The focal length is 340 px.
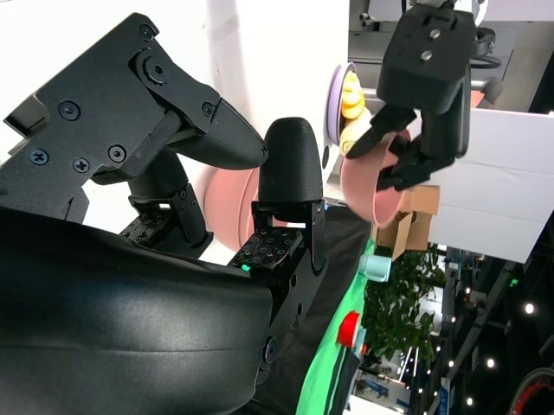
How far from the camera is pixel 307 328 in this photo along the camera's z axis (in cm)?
88.5

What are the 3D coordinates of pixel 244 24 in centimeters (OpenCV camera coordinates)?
(-3.8, -20.3, 37.2)

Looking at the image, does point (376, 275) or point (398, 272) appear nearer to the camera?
point (376, 275)

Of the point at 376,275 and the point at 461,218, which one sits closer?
the point at 376,275

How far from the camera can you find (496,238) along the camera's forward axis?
2101 millimetres

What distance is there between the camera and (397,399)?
15.794ft

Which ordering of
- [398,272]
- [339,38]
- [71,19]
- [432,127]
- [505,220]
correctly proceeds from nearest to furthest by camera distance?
[71,19], [432,127], [339,38], [505,220], [398,272]

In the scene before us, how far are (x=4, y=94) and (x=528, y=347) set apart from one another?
5.53m

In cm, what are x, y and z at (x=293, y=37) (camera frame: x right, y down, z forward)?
(2.1, -24.9, 49.0)

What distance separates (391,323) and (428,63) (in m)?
3.38

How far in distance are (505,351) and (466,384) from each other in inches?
28.29

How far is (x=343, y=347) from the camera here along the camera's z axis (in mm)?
1049

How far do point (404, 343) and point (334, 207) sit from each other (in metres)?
2.72

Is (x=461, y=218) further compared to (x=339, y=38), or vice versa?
(x=461, y=218)

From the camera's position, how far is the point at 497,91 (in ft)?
6.38

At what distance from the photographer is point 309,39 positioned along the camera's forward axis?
54.4 cm

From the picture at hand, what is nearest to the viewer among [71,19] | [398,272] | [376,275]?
[71,19]

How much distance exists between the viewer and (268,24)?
0.42 metres

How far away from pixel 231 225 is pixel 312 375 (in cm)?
60.6

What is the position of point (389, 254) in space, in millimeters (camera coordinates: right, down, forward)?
(665, 271, 2069)

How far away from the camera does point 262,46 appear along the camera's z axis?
417 millimetres

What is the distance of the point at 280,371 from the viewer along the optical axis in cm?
82.8

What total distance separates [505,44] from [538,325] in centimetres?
327.8
